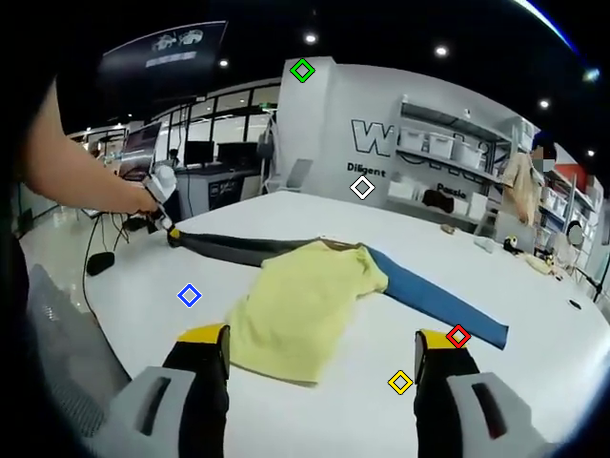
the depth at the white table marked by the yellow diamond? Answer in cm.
19.5

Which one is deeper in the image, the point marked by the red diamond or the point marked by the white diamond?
point marked by the white diamond

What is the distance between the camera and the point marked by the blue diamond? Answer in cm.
29.6

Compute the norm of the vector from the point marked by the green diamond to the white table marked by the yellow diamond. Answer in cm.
317.3

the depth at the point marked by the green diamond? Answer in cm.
207.0

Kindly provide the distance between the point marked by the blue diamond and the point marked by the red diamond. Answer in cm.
48.9

